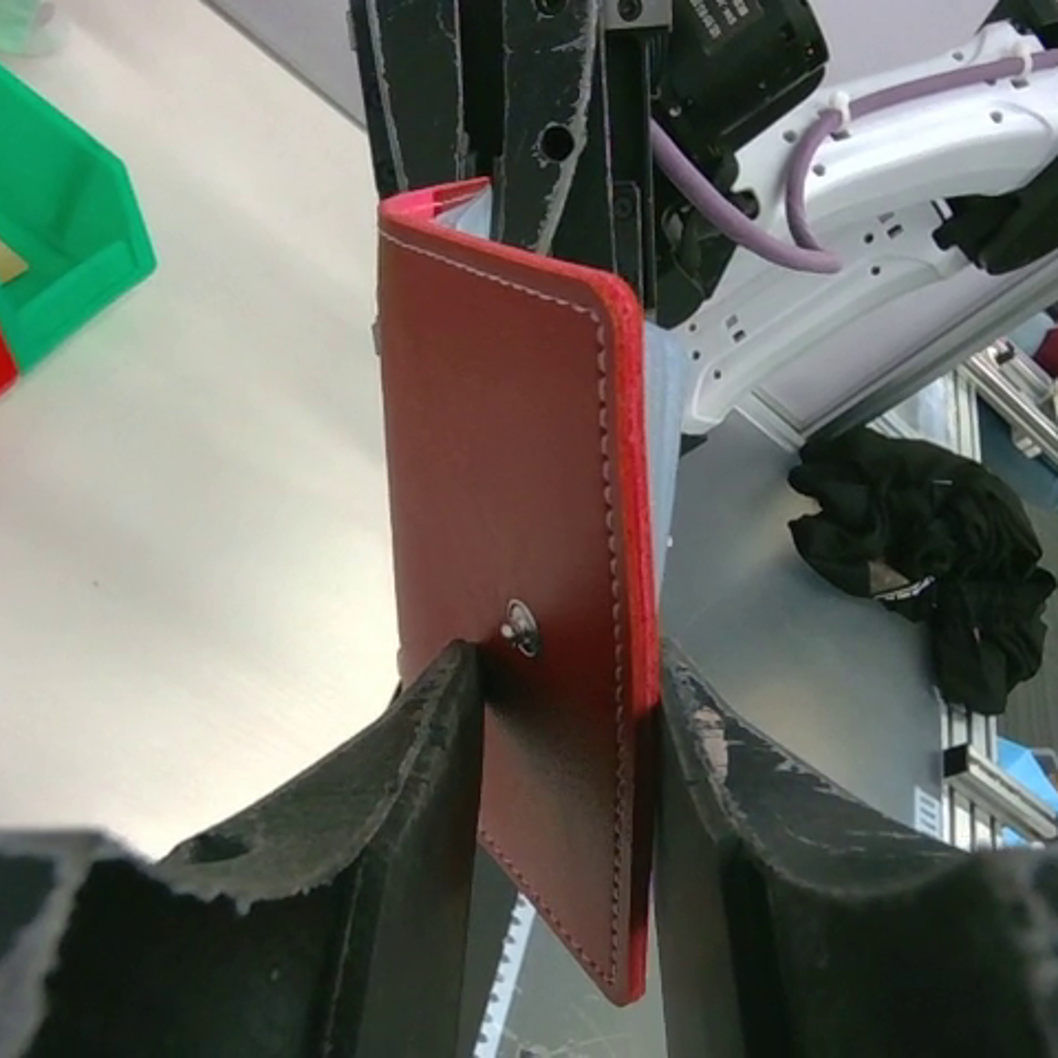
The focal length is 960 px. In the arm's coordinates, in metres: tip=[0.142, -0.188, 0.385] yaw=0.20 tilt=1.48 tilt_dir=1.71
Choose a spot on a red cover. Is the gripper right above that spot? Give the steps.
Red cover: at (508, 329)
Where the gripper would land: (84, 973)
Error right in the image ~ -0.032 m (as if seen from straight overhead; perspective puts the point's pixel right of the landing spot)
Error up in the image ~ 0.023 m
Image right, in the arm's axes = (cos(yaw), sin(yaw)) = (cos(0.20), sin(0.20)) = (0.980, 0.199)
Image up, in the arm's axes = (-sin(yaw), cos(yaw)) = (-0.199, 0.980)
Move = error right * image right + error up * image up = -0.032 * (0.980, 0.199) + 0.023 * (-0.199, 0.980) = (-0.036, 0.016) m
Goal = tip + move = (0.142, -0.188) + (-0.036, 0.016) = (0.106, -0.172) m
Length of the move = sqrt((-0.036)**2 + 0.016**2) = 0.039 m
Lined up (within 0.02 m)? 0.039 >= 0.02, so no
